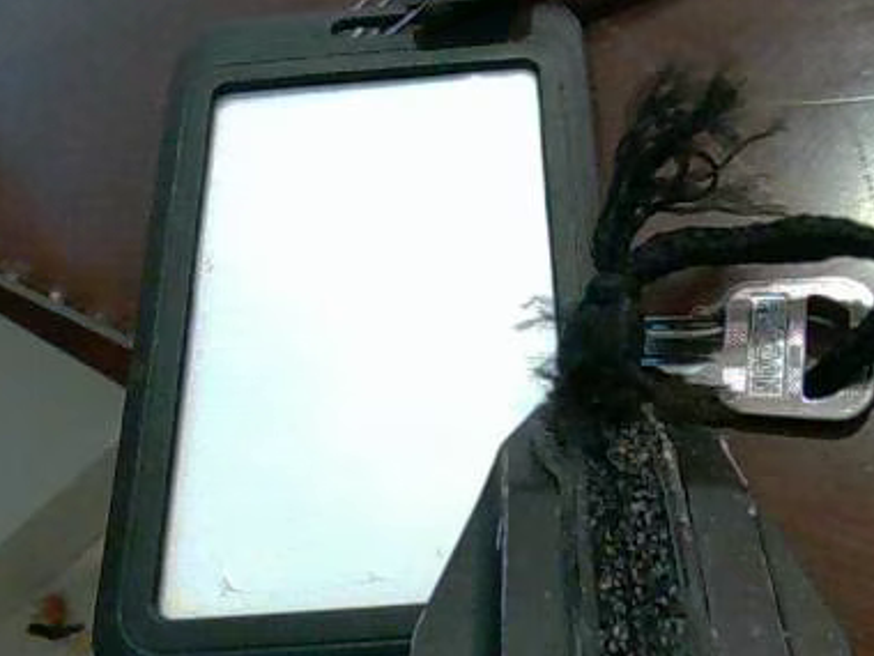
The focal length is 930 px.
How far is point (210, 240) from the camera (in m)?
0.14
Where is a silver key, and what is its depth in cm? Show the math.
Position in the image: (746, 351)
Endpoints: (759, 281), (759, 415)
Apparent size = 415 - 281 = 134 px
Physical size ~ 1.8 cm
Distance from the camera = focal length * physical size / apparent size = 930 * 1.8 / 134 = 12.5 cm
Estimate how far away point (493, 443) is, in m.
0.12
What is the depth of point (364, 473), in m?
0.12
